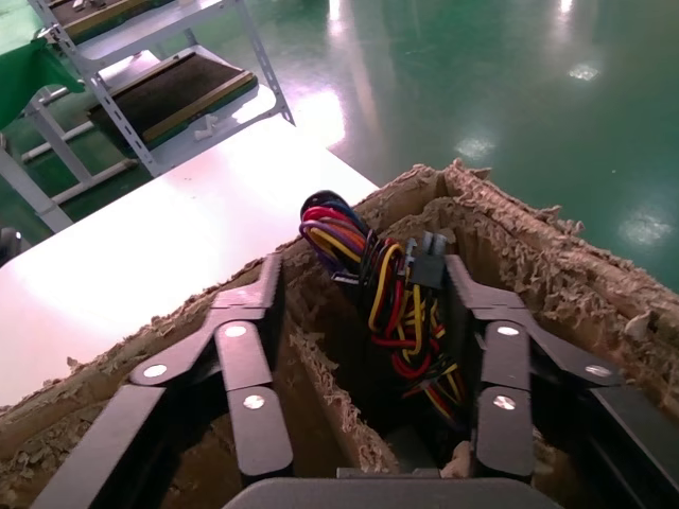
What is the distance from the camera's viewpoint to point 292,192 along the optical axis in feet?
2.323

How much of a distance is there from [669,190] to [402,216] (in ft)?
5.120

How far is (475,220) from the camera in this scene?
0.192 meters

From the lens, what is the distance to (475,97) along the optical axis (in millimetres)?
2040

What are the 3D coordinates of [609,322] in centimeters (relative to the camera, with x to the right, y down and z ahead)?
(8.4, 2.1, 14.4)

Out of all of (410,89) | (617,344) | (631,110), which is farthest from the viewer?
(410,89)

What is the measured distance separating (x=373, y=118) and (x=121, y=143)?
110.6 centimetres

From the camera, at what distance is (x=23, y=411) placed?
16.9cm

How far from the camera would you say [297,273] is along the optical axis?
195 mm

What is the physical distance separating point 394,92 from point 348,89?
10.82 inches

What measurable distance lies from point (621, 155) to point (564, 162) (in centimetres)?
17.3

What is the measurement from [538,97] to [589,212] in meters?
0.700

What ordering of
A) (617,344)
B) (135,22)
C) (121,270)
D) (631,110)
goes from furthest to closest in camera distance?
(631,110), (135,22), (121,270), (617,344)

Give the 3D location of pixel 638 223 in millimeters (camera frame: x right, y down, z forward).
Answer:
(876, -92, 1362)

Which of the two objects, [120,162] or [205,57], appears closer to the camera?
[205,57]

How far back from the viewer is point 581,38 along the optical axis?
212.0 cm

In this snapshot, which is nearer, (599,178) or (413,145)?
(599,178)

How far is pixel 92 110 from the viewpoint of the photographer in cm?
184.6

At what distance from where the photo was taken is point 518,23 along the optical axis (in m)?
2.390

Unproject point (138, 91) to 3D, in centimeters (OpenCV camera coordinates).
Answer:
(-80.9, -65.5, 184.8)

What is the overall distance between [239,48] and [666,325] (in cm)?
318.5

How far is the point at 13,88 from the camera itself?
1.077 m
